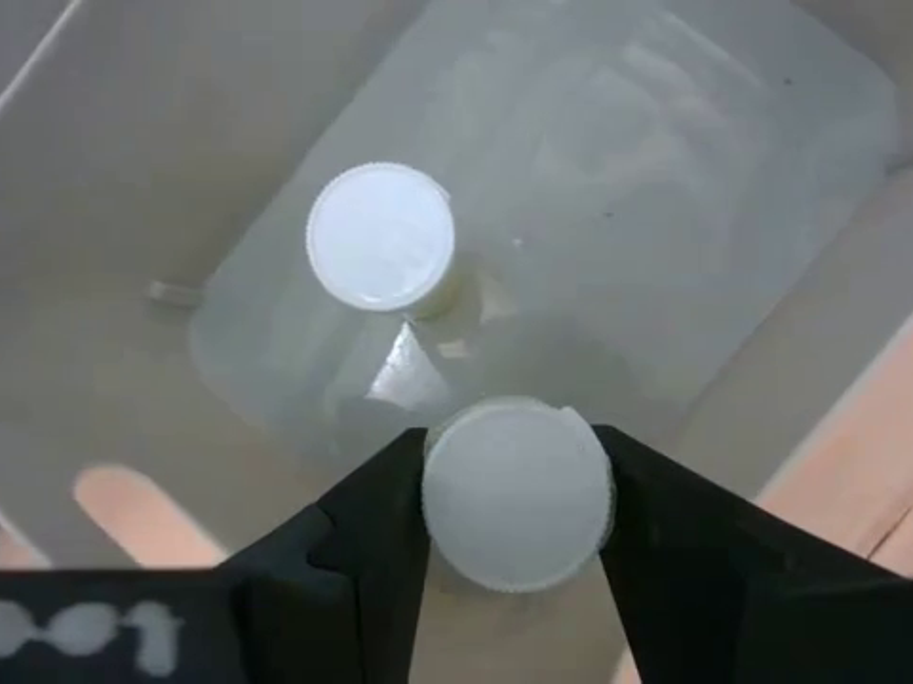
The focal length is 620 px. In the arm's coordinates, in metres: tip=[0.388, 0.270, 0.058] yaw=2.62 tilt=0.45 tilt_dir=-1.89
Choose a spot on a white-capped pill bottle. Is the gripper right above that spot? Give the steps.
White-capped pill bottle: pixel (516, 493)
Where the gripper would land: (516, 455)
Gap right in the image ≈ 0.000 m
Gap up in the image ≈ -0.004 m
Image right, in the arm's axes = (cos(yaw), sin(yaw)) = (cos(2.62), sin(2.62)) = (-0.867, 0.498)
Image up, in the arm's axes = (-sin(yaw), cos(yaw)) = (-0.498, -0.867)
Move = gap right * image right + gap up * image up = 0.000 * (-0.867, 0.498) + (-0.004) * (-0.498, -0.867) = (0.002, 0.003) m
New position = tip + move = (0.388, 0.270) + (0.002, 0.003) = (0.390, 0.273) m
Distance to move = sqrt(0.002^2 + 0.003^2) = 0.004 m
Lined up (within 0.02 m)? 0.004 < 0.02, so yes
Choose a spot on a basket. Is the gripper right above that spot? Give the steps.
Basket: pixel (77, 249)
Where the gripper would land: (516, 455)
Gap right in the image ≈ -0.087 m
Gap up in the image ≈ 0.040 m
Image right, in the arm's axes = (cos(yaw), sin(yaw)) = (cos(2.62), sin(2.62)) = (-0.867, 0.498)
Image up, in the arm's axes = (-sin(yaw), cos(yaw)) = (-0.498, -0.867)
Move = gap right * image right + gap up * image up = -0.087 * (-0.867, 0.498) + 0.040 * (-0.498, -0.867) = (0.056, -0.078) m
New position = tip + move = (0.388, 0.270) + (0.056, -0.078) = (0.444, 0.192) m
Distance to move = sqrt(0.056^2 + (-0.078)^2) = 0.096 m
Lined up (within 0.02 m)? 0.096 >= 0.02, so no
